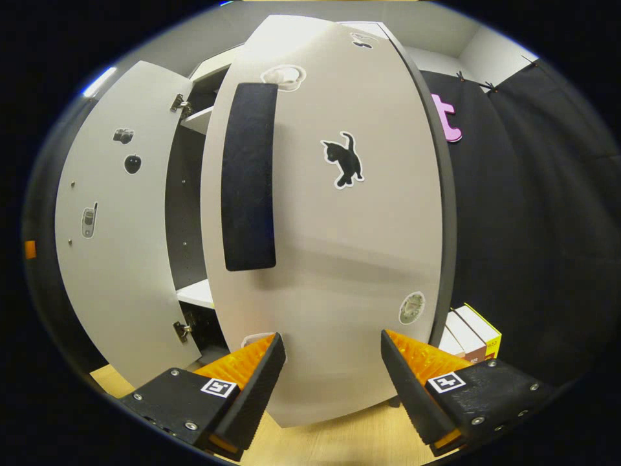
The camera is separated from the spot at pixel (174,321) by 13 inches.
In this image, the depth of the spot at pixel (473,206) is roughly 24 inches.
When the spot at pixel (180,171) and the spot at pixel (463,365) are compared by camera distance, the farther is the spot at pixel (180,171).
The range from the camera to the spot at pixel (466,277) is 25 inches.
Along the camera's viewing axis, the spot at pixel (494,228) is 22 inches out.
